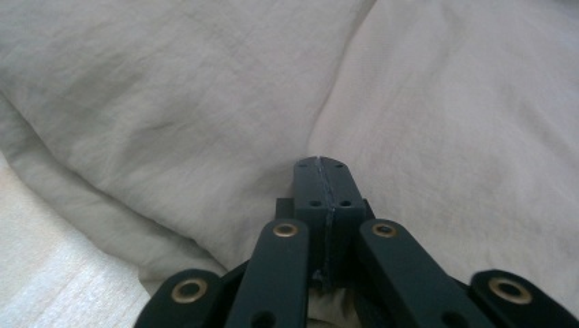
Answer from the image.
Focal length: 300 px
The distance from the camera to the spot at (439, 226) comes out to 13.3 cm.
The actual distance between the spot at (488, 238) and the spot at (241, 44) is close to 14.7 cm.
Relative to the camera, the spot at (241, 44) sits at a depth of 14.6 cm.
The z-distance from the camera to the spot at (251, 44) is 14.8 cm.
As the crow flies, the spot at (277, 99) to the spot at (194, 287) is 9.8 cm.
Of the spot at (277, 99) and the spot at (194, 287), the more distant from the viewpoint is the spot at (277, 99).
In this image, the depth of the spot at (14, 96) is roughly 11.9 cm.
